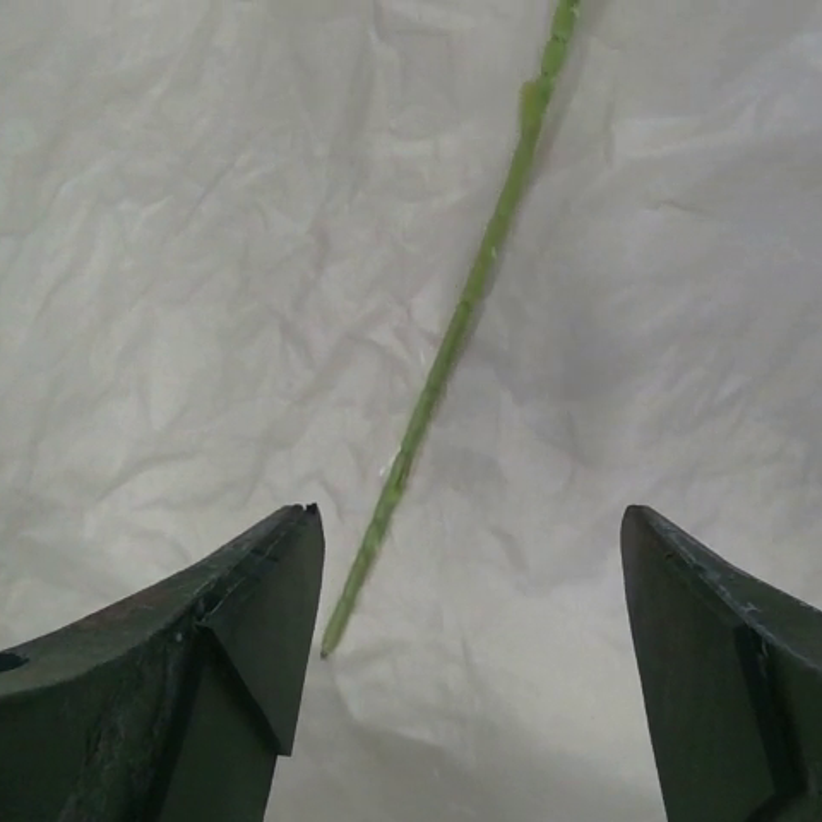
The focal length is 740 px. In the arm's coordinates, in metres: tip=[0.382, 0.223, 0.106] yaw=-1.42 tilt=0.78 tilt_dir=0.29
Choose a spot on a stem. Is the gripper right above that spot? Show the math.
Stem: at (536, 89)
Where the gripper would land: (505, 457)
Offset right in the picture: about 0.008 m
Offset up in the picture: about 0.106 m
Picture right, in the arm's axes = (cos(yaw), sin(yaw)) = (cos(-1.42), sin(-1.42)) = (0.150, -0.989)
Picture up, in the arm's axes = (-sin(yaw), cos(yaw)) = (0.989, 0.150)
Move = offset right * picture right + offset up * picture up = 0.008 * (0.150, -0.989) + 0.106 * (0.989, 0.150) = (0.106, 0.008) m
Target = tip + move = (0.382, 0.223) + (0.106, 0.008) = (0.488, 0.231) m
Length of the move = sqrt(0.106^2 + 0.008^2) = 0.106 m
Lined up (within 0.02 m)? 0.106 >= 0.02, so no
